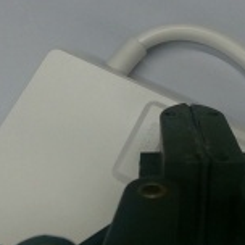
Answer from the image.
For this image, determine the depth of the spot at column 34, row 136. 12.0 cm
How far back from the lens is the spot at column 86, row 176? 11.4 cm
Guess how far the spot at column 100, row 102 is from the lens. 12.1 cm
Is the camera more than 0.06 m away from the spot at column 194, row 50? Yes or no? yes
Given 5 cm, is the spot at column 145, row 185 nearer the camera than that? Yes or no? no
